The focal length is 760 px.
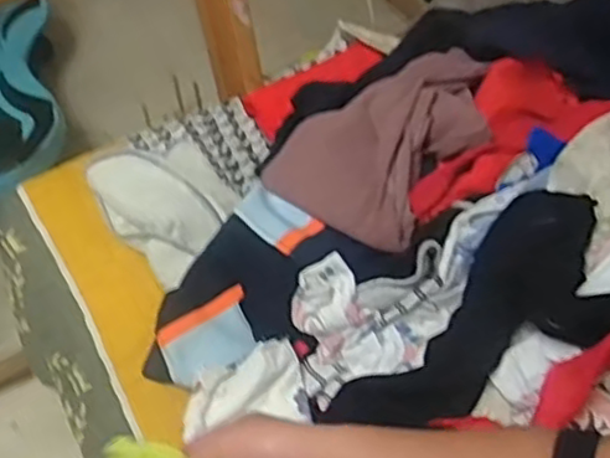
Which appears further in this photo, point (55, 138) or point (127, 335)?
point (55, 138)

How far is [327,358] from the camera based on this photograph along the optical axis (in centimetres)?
73.9

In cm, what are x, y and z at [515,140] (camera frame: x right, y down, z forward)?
(21.4, -8.8, 81.2)

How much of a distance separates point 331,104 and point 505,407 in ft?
1.308

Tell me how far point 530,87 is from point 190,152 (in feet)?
1.264

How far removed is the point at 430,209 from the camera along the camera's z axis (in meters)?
0.750

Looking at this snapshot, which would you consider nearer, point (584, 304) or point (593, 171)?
point (584, 304)

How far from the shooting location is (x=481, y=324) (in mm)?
694

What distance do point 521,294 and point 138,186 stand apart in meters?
0.424

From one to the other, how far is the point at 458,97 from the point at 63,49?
1.263 m

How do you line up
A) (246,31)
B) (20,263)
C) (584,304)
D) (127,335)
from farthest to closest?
1. (246,31)
2. (20,263)
3. (127,335)
4. (584,304)

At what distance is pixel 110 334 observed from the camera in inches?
30.89

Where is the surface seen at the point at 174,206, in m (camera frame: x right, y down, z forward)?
(-0.145, -0.023, 0.822)

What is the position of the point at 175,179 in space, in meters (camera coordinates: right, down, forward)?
(-0.149, -0.055, 0.855)

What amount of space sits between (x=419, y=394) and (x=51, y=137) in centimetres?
87.4

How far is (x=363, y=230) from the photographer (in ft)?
2.446

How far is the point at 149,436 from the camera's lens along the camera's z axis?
2.353ft

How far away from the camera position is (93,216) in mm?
856

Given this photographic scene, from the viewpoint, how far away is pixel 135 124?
163.7 cm

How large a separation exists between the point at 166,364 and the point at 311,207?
21.6cm

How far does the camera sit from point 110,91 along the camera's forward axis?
169.6 centimetres

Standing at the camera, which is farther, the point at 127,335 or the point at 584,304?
the point at 127,335

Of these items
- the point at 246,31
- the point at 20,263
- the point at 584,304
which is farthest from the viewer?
the point at 246,31
